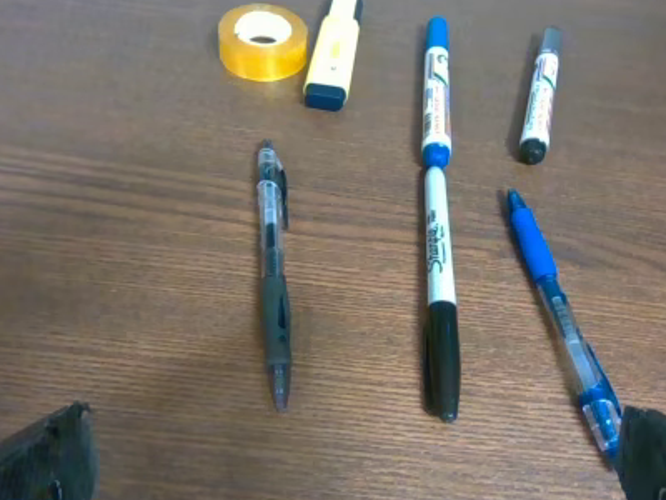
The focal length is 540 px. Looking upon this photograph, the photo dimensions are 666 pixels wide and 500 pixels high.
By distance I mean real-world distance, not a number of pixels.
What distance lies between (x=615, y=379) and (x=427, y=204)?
117 millimetres

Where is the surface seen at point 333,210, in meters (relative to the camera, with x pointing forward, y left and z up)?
(0.273, -0.001, 0.020)

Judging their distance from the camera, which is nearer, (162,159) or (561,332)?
(561,332)

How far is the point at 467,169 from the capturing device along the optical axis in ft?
0.98

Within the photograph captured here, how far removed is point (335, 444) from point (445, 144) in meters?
0.17

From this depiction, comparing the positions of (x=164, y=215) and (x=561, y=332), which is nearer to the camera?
(x=561, y=332)

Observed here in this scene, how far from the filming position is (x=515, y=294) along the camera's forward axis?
0.25 m

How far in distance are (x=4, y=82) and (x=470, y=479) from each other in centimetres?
31.5

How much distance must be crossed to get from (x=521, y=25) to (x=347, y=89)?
0.18 meters

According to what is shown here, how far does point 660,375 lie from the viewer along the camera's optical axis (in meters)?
0.23

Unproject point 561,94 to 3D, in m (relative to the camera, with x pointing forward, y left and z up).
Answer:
(0.350, -0.153, 0.104)

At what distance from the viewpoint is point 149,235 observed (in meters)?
0.25

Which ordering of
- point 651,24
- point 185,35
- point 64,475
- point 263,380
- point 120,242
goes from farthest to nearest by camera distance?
point 651,24
point 185,35
point 120,242
point 263,380
point 64,475

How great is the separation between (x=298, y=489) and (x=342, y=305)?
7.8cm

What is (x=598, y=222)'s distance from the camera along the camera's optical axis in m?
0.28

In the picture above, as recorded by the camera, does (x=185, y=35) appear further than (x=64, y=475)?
Yes

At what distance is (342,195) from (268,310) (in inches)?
3.09

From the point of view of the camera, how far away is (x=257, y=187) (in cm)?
27.3

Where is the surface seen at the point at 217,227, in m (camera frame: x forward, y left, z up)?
(0.260, 0.055, 0.011)

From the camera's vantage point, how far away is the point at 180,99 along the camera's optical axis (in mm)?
313

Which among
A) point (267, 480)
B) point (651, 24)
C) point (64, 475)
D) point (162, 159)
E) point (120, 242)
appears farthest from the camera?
point (651, 24)

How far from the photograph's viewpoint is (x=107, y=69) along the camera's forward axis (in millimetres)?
322

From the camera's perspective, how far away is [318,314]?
237 millimetres
